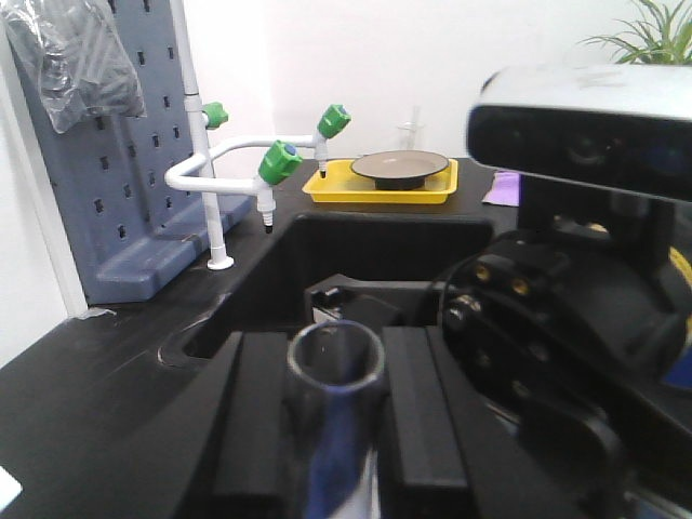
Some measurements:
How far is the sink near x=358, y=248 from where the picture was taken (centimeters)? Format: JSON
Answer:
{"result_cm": 109.4}
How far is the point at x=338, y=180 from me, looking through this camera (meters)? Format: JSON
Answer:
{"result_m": 1.282}
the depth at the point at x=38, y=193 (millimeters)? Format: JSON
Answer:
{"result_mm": 705}
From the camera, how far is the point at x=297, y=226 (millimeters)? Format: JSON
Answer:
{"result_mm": 1084}
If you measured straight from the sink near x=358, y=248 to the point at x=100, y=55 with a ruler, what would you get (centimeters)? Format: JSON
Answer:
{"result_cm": 59.0}
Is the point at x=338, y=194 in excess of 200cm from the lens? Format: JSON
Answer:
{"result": false}
